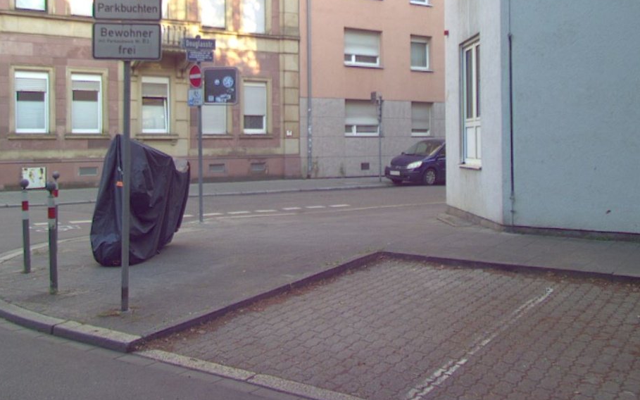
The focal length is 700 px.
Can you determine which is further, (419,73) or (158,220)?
(419,73)

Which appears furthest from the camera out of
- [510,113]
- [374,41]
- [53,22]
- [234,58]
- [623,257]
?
[374,41]

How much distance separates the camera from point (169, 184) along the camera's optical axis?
8.85m

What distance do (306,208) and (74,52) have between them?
9.46 m

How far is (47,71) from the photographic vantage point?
20.4m

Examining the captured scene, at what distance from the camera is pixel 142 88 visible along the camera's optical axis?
73.1ft

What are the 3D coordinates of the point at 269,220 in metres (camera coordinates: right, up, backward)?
(-0.97, -0.37, -13.49)

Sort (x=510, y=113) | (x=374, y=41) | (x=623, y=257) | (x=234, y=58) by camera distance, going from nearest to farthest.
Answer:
(x=623, y=257)
(x=510, y=113)
(x=234, y=58)
(x=374, y=41)

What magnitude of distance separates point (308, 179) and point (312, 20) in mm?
5831

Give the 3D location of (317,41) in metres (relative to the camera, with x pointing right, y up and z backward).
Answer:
(-0.11, 5.82, -26.19)

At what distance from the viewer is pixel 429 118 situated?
3018 centimetres

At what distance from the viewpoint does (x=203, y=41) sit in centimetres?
1240

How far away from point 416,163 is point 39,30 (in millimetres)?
13114

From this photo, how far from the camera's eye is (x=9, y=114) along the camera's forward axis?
1985 cm

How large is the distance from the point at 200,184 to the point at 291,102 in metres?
13.4

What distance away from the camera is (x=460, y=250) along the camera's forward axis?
8891mm

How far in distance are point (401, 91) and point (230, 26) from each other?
8.24 metres

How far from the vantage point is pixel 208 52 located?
12348mm

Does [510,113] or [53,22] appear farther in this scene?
[53,22]

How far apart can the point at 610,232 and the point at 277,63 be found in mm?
17407

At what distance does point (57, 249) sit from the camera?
943 cm

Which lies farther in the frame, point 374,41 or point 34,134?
point 374,41

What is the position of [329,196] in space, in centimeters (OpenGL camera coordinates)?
(27, 12, -2067)
